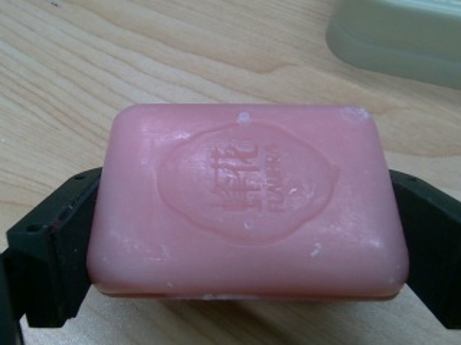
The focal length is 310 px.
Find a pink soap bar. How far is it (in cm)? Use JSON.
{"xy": [247, 206], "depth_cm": 7.2}
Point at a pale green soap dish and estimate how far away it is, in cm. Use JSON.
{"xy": [442, 42], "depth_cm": 12.5}
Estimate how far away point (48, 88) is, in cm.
15.0
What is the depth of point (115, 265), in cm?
6.9
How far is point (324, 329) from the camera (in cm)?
9.9
